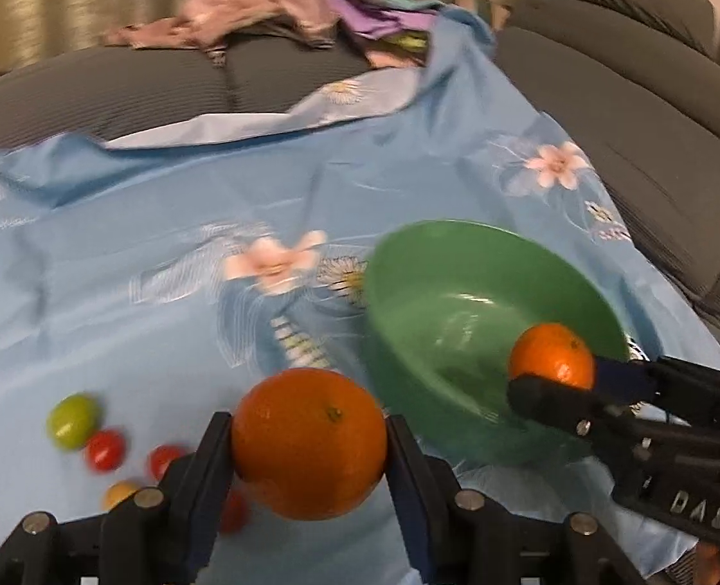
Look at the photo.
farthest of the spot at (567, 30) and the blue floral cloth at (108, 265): The spot at (567, 30)
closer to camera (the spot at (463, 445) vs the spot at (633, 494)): The spot at (633, 494)
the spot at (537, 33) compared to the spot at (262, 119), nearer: The spot at (262, 119)
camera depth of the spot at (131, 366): 25.6 cm
